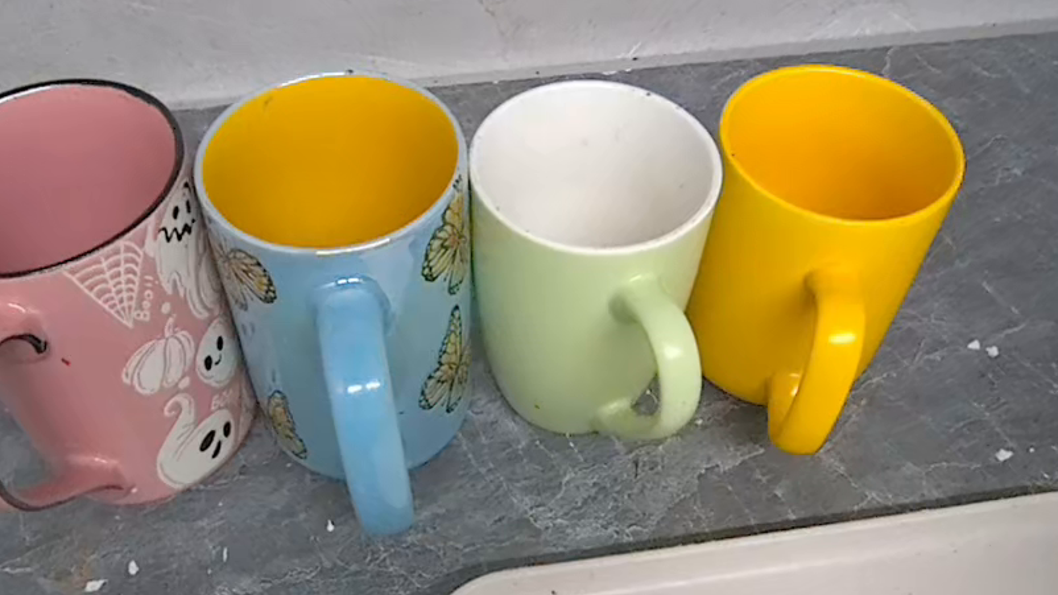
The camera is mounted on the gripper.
Looking at the picture, what's the actual width of the pale green mug at (598, 170)? Measure in millimeters. 71mm
Determine whether the yellow mug at (844, 155) is wider than 30mm. (Y/N) Y
How far off is the yellow mug at (844, 155) from whoever took this picture? Measure in millimeters. 337mm
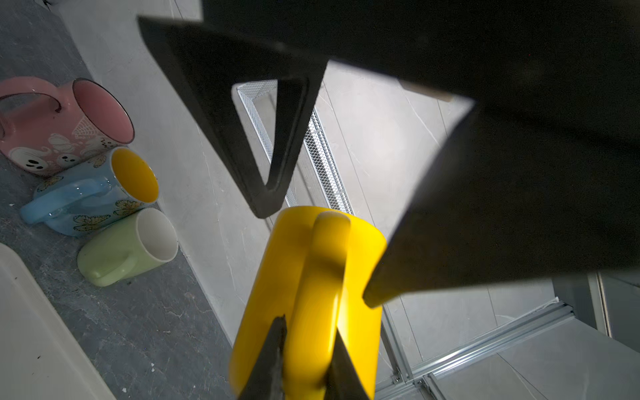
How far off is the pink mug at (74, 122) from whoever took this picture? Measure in millimeters. 273mm
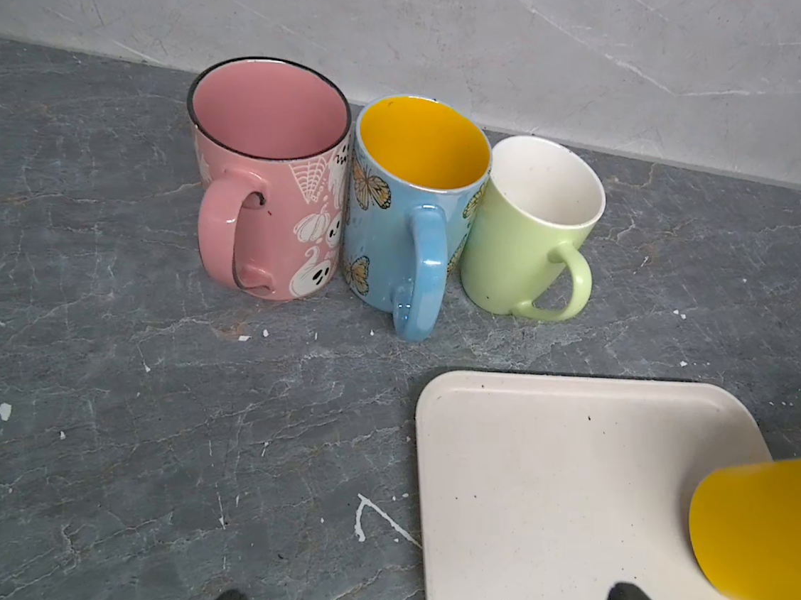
How far off is the green mug at (541, 177) from whoever took this picture? Measure in millimeters. 350mm
